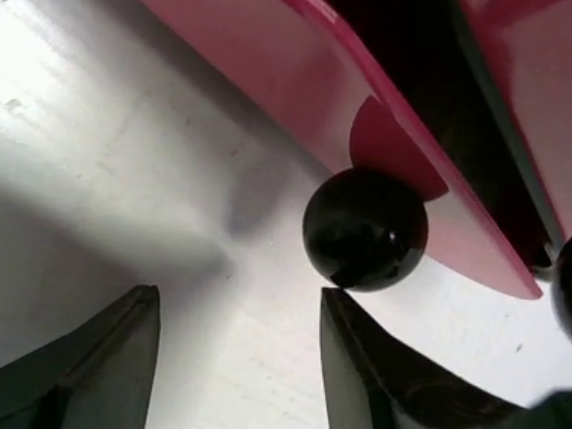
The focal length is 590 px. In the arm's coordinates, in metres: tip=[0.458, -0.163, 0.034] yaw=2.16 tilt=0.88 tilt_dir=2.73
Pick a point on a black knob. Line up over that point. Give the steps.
Black knob: at (365, 220)
Spot straight below the gripper: (192, 274)
Error right in the picture ≈ 0.012 m
Error up in the picture ≈ 0.027 m
Picture right, in the arm's axes = (cos(yaw), sin(yaw)) = (cos(2.16), sin(2.16)) = (-0.556, 0.831)
Picture up, in the arm's axes = (-sin(yaw), cos(yaw)) = (-0.831, -0.556)
Move = error right · picture right + error up · picture up = 0.012 · (-0.556, 0.831) + 0.027 · (-0.831, -0.556) = (-0.029, -0.005) m
Target = tip + move = (0.458, -0.163) + (-0.029, -0.005) = (0.429, -0.168) m
Length of the move = √((-0.029)² + (-0.005)²) = 0.029 m
Already lined up (within 0.02 m)? 0.029 ≥ 0.02, so no
